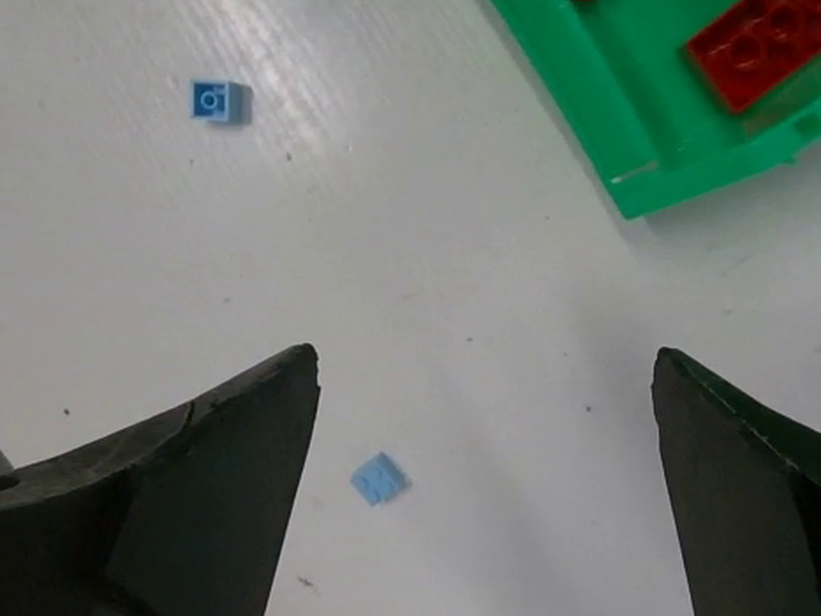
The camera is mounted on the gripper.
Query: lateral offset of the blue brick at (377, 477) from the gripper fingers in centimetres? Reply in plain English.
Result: About 5.1 centimeters left.
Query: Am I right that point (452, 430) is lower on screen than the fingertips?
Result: Yes.
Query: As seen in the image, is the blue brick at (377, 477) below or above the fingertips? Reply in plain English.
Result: The blue brick at (377, 477) appears below the fingertips in the image.
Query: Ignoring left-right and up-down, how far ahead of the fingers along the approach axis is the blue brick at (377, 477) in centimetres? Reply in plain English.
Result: 4.3 centimeters in the pointing direction.
